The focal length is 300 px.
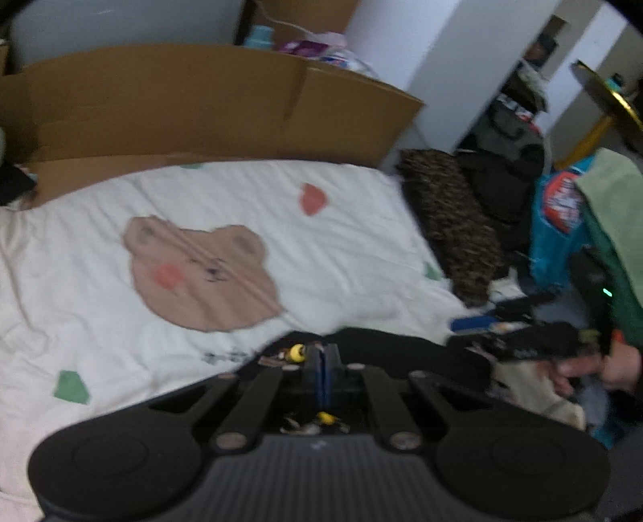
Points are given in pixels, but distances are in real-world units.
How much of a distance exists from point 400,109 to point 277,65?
0.238 m

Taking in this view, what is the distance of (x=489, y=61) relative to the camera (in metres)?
0.420

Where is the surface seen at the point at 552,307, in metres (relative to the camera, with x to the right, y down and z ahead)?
(0.265, 0.031, 0.261)

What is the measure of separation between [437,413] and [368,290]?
37.6cm

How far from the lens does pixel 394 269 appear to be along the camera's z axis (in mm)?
486

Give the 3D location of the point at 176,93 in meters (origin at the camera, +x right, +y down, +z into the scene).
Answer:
(-0.245, -0.314, 0.373)

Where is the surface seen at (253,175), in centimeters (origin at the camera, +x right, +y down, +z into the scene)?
(-12.0, -18.4, 48.3)

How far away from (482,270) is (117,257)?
606mm

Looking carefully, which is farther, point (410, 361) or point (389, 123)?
point (389, 123)

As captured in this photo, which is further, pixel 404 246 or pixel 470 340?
pixel 404 246

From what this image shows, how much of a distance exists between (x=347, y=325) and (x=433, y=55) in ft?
1.695

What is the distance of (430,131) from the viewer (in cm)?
58.2

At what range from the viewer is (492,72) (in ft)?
1.469

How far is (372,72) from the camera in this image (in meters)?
0.468

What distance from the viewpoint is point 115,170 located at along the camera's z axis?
407mm

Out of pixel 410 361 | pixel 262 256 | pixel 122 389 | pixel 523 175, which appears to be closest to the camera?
pixel 122 389

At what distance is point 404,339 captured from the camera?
34.8 cm

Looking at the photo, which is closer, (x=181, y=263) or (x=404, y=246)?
(x=181, y=263)

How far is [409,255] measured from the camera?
50.9cm

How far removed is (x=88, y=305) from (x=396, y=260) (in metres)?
0.476

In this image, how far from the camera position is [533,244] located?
0.558 metres

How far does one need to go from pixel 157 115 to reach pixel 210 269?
31.2cm

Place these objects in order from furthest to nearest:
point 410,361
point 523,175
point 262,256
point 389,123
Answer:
1. point 523,175
2. point 389,123
3. point 262,256
4. point 410,361
